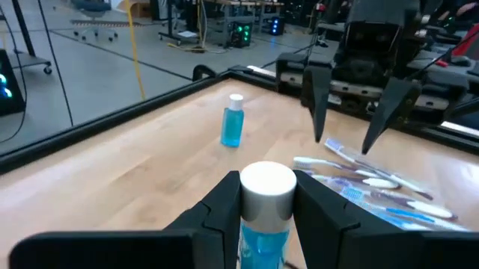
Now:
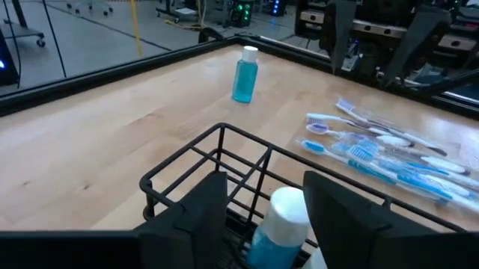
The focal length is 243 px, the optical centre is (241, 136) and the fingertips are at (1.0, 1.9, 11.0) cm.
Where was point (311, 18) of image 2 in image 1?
[291, 79]
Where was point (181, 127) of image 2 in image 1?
[168, 180]
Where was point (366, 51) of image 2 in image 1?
[346, 107]
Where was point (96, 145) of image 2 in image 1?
[83, 206]
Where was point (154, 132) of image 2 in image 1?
[140, 188]
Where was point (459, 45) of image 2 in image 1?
[433, 105]
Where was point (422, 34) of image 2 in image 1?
[396, 99]
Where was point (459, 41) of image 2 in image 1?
[432, 102]
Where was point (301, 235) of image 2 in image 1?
out of view
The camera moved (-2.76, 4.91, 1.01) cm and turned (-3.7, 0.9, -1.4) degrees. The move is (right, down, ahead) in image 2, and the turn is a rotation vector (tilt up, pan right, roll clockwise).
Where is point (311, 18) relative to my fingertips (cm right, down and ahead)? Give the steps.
In image 1: (291, 79)
Lens distortion: small
Corrected for the turn = (291, 79) rotated by (3.7, -0.9, 1.4) degrees = (289, 64)
Shift in y = 64 - 18 = 46 px
Pixels from centre = 64 - 136 = -72 px
Depth = (focal length * move down - pixels from centre * move ahead) / shift = (243 * 4.91 - (-72) * 1.01) / 46 = (1193.13 - (-72.72)) / 46 = 1265.85 / 46 = 27.5 cm
Right of the camera ≈ 8.0 cm
Down from the camera ≈ -13.5 cm
Offset = (right, down, depth) - fingertips = (8.0, -13.5, 27.5) - (1.0, 1.9, 11.0) = (7.0, -15.4, 16.5) cm
Between the fingers? no
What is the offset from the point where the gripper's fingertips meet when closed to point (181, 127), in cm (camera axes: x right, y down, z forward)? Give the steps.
In image 1: (168, 180)
Lens distortion: small
Corrected for the turn = (168, 180) rotated by (3.7, -0.9, 1.4) degrees = (164, 162)
Shift in y = 162 - 127 = 35 px
Pixels from centre = 162 - 136 = 26 px
Depth = (focal length * move down - pixels from centre * move ahead) / shift = (243 * 4.91 - 26 * 1.01) / 35 = (1193.13 - 26.26) / 35 = 1166.87 / 35 = 33.3 cm
Right of the camera = (x - centre x) * depth / focal length = (181 - 241) * 33.3 / 243 = -8.2 cm
Down from the camera = (y - centre y) * depth / focal length = (127 - 136) * 33.3 / 243 = -1.2 cm
Offset = (right, down, depth) - fingertips = (-8.2, -1.2, 33.3) - (1.0, 1.9, 11.0) = (-9.2, -3.1, 22.3) cm
Between the fingers? no
